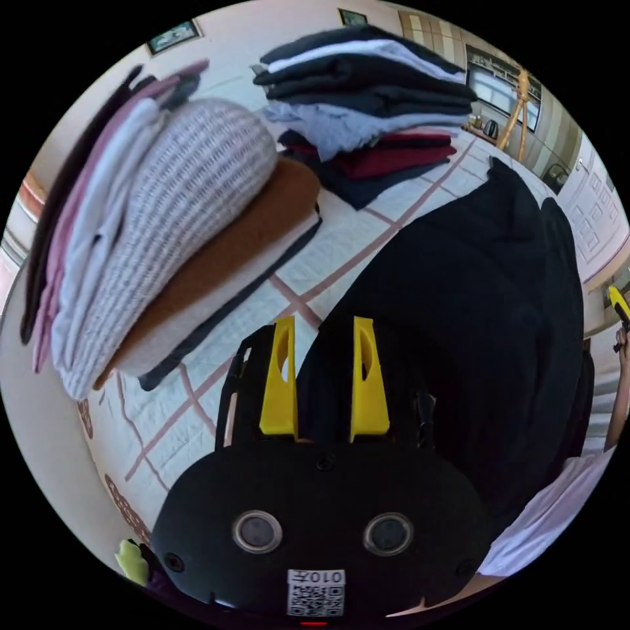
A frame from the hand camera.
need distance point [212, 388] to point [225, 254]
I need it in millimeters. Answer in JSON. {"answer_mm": 197}
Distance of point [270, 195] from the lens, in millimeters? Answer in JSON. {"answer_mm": 195}
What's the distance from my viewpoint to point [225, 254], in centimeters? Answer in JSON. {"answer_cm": 20}
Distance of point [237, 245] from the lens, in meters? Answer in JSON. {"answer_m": 0.20}
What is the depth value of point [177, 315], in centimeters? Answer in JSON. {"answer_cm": 20}
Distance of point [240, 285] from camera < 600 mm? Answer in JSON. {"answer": true}
